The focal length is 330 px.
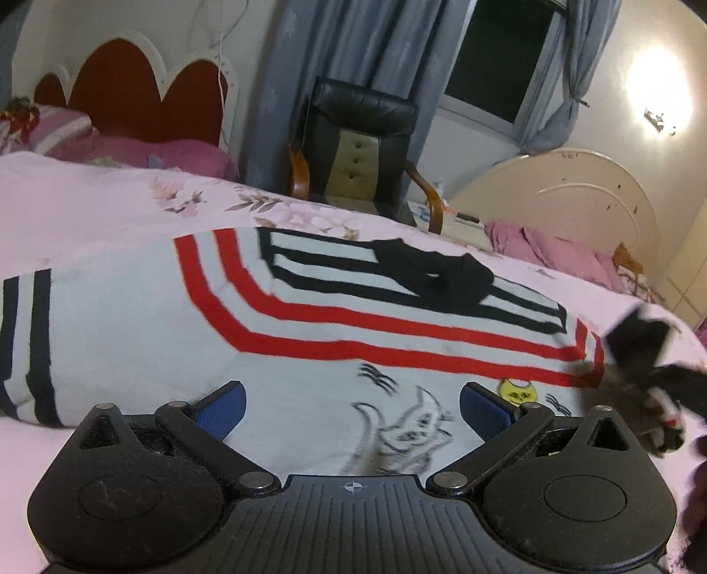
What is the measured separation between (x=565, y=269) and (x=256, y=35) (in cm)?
187.5

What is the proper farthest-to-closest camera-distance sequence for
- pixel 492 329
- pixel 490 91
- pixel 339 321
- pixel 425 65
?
pixel 490 91 > pixel 425 65 > pixel 492 329 > pixel 339 321

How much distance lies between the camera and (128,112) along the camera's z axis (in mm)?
1085

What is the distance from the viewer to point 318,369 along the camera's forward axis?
224 millimetres

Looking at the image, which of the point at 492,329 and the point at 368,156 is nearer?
the point at 492,329

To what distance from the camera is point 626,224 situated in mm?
1606

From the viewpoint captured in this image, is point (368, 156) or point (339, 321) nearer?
point (339, 321)

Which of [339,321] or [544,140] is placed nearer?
[339,321]

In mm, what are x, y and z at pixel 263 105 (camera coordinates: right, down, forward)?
(-380, -853, 1170)

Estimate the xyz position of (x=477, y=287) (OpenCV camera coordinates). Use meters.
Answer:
(0.144, -0.024, 0.364)

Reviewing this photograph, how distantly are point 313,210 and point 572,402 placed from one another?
1.170 ft

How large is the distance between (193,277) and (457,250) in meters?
0.318

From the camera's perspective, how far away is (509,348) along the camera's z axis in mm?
306

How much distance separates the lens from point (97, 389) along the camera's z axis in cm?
15.4

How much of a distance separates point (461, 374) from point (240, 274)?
20.2 centimetres

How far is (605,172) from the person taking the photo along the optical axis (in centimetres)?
140.7

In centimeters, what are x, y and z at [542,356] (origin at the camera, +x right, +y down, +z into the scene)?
(20.2, 5.2, 31.0)

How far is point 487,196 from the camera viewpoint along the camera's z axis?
1572 millimetres

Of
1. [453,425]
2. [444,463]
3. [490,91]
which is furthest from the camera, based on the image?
[490,91]

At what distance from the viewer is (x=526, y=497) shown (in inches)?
2.07

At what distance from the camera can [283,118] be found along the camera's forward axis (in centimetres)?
122.9

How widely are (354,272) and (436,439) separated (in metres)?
0.176

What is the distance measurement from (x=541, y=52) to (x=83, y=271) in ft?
6.622
